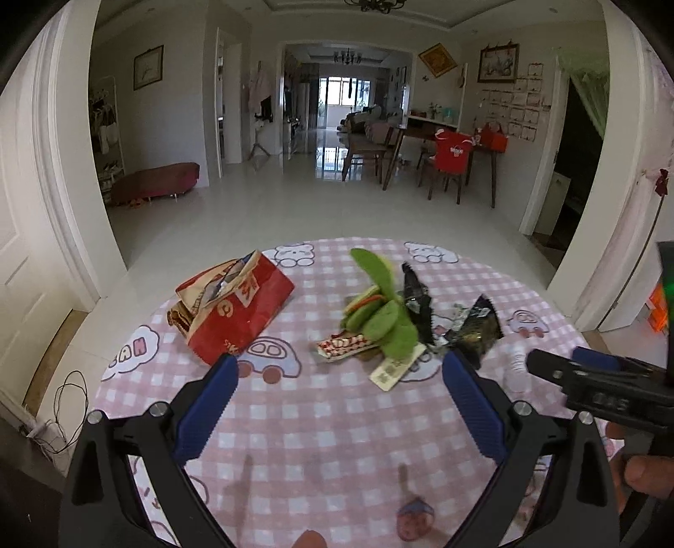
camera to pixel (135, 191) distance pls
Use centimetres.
Approx. 241 centimeters
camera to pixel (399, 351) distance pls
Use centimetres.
Approx. 20 centimeters
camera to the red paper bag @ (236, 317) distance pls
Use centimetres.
Approx. 22 centimeters
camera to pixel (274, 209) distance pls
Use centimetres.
Approx. 223 centimeters
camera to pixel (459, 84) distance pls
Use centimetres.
Approx. 304 centimeters
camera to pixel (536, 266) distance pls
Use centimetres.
Approx. 178 centimeters
